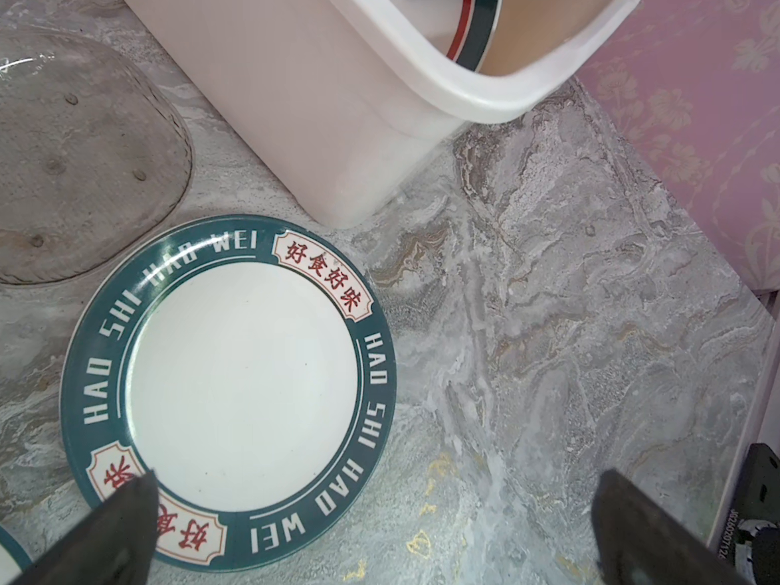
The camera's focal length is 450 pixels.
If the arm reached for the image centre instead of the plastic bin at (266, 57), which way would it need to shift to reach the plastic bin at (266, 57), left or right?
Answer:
left
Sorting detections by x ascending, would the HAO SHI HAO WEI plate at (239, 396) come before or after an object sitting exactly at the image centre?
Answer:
before
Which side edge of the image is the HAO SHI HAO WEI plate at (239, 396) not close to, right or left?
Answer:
right
